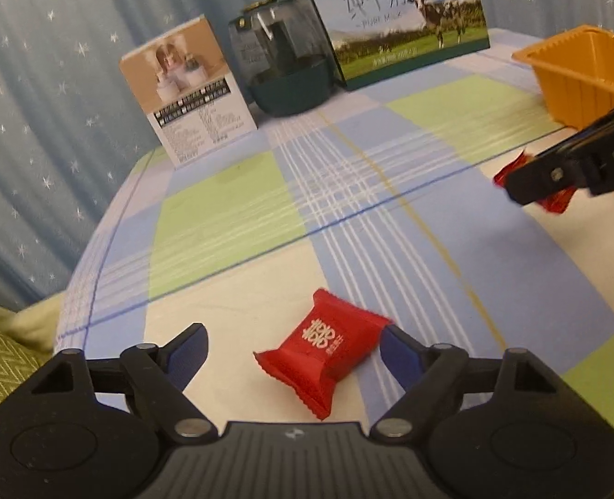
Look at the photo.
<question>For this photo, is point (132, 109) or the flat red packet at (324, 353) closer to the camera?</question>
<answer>flat red packet at (324, 353)</answer>
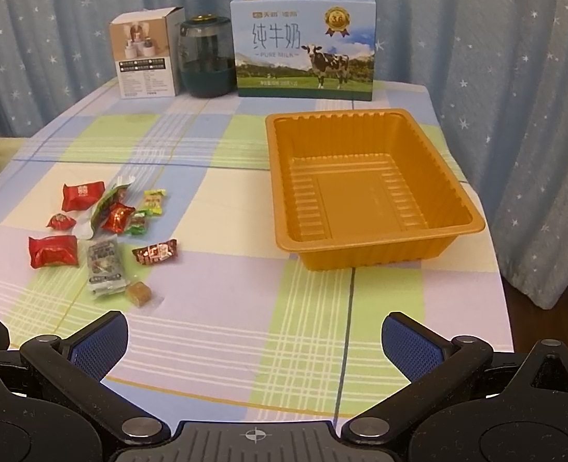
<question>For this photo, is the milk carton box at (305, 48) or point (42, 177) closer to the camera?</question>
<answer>point (42, 177)</answer>
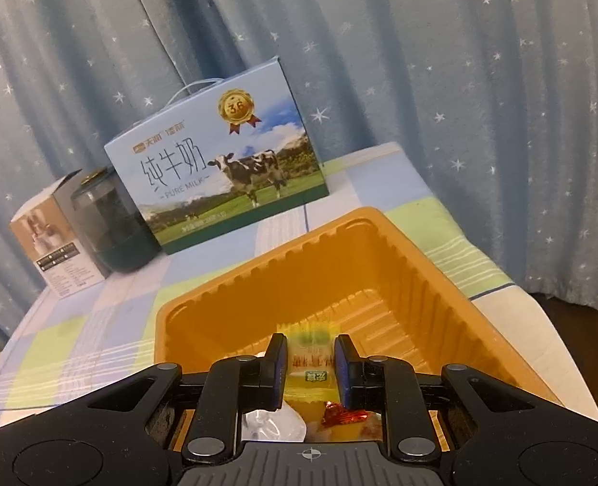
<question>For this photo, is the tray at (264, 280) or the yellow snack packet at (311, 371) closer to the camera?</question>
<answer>yellow snack packet</answer>
